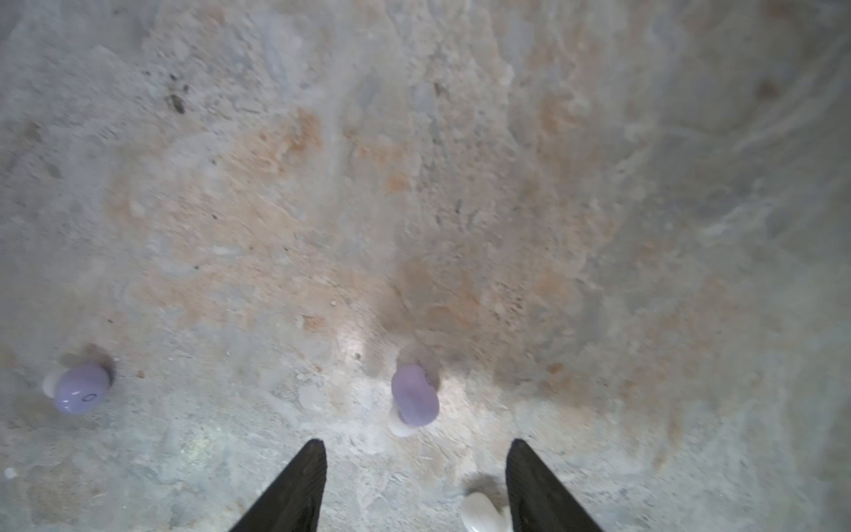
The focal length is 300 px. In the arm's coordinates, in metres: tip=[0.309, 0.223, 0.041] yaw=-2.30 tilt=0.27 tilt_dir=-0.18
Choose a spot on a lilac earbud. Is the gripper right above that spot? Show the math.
Lilac earbud: pixel (84, 383)
Going straight down, the gripper lands at: (411, 430)
Error right in the image: about -0.141 m
Error up in the image: about 0.006 m
Image right, in the arm's axes = (cos(yaw), sin(yaw)) = (cos(-2.30), sin(-2.30)) = (-0.666, -0.746)
Image up, in the arm's axes = (-sin(yaw), cos(yaw)) = (0.746, -0.666)
Move = error right * image right + error up * image up = -0.141 * (-0.666, -0.746) + 0.006 * (0.746, -0.666) = (0.098, 0.101) m
New position = tip + move = (0.309, 0.223) + (0.098, 0.101) = (0.407, 0.324) m
Length of the move = sqrt(0.098^2 + 0.101^2) = 0.141 m
Lined up (within 0.02 m)? 0.141 >= 0.02, so no
